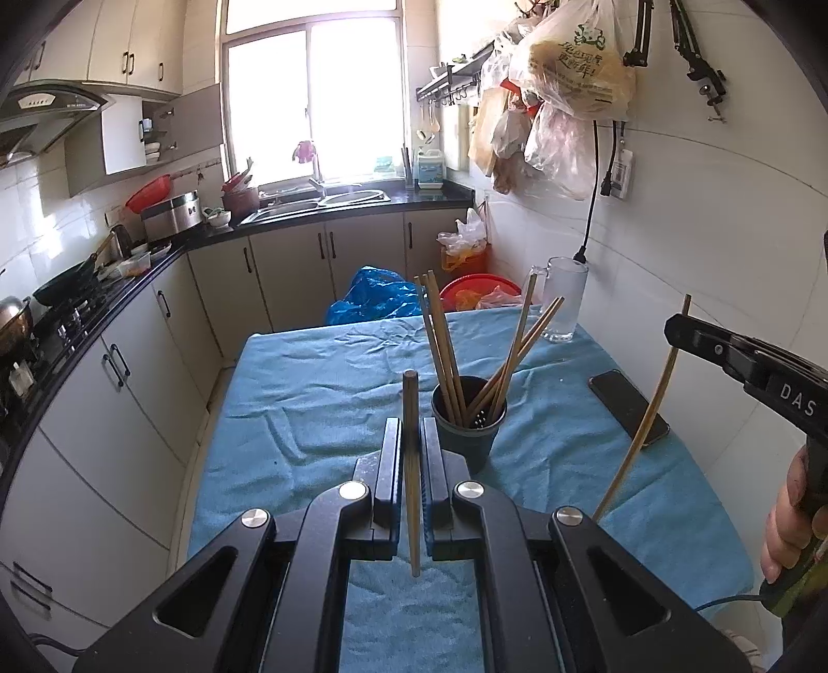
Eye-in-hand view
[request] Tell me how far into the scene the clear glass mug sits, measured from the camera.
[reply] 519 mm
